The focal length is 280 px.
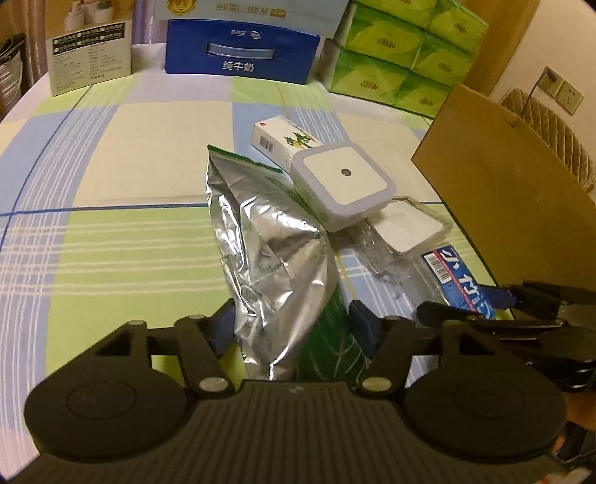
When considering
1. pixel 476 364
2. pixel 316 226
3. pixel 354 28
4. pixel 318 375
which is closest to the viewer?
pixel 476 364

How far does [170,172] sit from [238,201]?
0.103 meters

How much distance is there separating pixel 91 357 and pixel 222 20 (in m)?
0.409

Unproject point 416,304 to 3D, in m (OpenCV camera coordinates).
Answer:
(0.097, 0.053, 0.204)

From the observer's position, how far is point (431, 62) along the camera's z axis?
0.372m

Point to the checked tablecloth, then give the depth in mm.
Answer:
(112, 223), 175 mm

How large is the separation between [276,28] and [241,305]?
1.241 feet

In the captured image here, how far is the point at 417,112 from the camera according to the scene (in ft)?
1.522

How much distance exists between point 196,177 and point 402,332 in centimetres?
20.3

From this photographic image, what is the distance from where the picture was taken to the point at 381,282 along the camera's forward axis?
210mm

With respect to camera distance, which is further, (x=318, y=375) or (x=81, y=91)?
(x=81, y=91)

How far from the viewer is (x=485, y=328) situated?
0.126m

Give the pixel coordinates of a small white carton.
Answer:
(283, 140)

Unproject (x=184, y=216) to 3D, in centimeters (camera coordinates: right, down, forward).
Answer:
(-8.4, -1.7, 19.9)

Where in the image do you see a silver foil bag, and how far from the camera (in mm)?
[268,246], 140 mm

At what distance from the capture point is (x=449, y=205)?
0.298 m

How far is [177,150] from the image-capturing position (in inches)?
9.37

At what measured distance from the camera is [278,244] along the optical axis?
0.142 meters

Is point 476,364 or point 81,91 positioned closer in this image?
point 476,364

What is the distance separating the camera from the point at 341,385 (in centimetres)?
6.0
